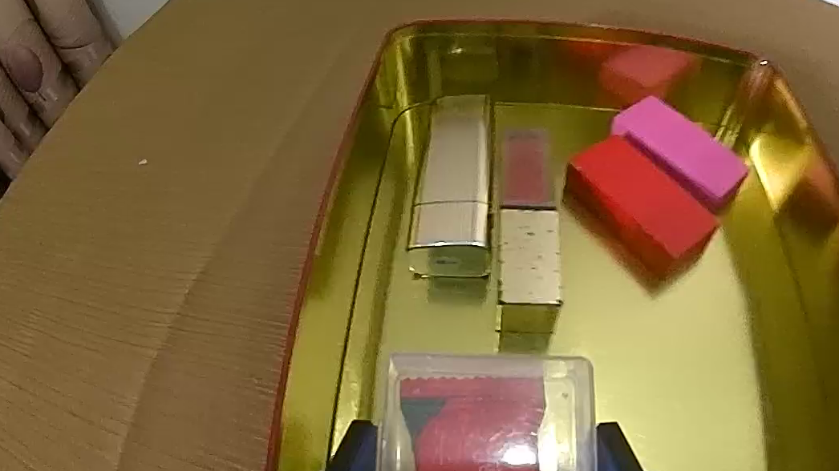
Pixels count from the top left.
(1) If I poke the right side of the red block at pixel (658, 221), as seen in the image, does it move closer to the gold lighter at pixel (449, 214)?
Solution: yes
(2) Panning which way, left or right, would be sensible if you want the magenta block at pixel (707, 167) centred in the shot?
Solution: right
(3) To crop the gold lighter out of this picture while leaving the magenta block at pixel (707, 167) in, which edge, left or right, should the crop come from?
Solution: left
